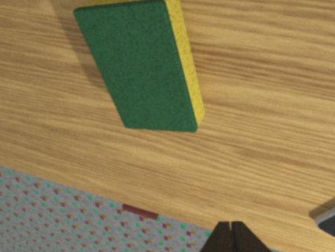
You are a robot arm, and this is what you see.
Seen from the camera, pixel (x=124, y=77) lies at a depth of 9.2 inches.
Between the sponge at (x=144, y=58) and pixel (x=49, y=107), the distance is 6.8 inches.
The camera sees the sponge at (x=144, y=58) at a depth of 8.5 inches.
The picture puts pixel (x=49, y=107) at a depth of 13.5 inches.
